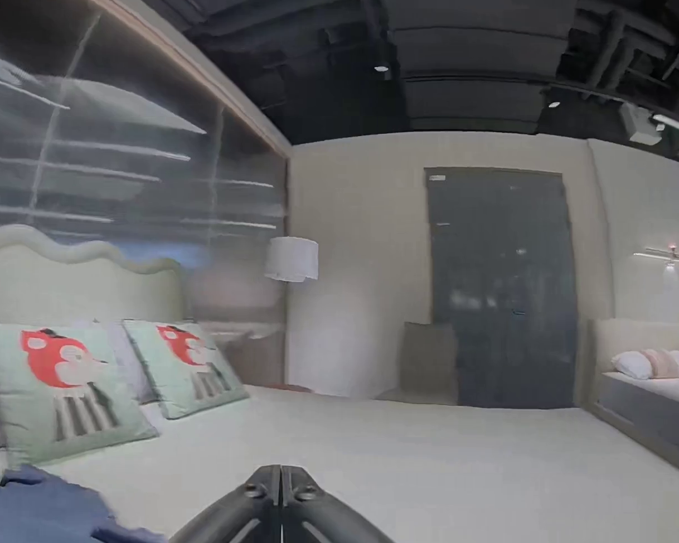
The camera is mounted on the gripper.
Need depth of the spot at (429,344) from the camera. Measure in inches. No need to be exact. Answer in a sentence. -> The camera is separated from the spot at (429,344) by 76 inches.
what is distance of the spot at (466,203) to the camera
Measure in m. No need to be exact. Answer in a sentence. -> The spot at (466,203) sits 2.85 metres from the camera.
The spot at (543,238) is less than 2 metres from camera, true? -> no
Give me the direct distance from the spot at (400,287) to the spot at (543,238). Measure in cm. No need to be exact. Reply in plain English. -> Straight-line distance, the spot at (400,287) to the spot at (543,238): 147 centimetres.
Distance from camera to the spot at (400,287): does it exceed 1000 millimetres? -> yes
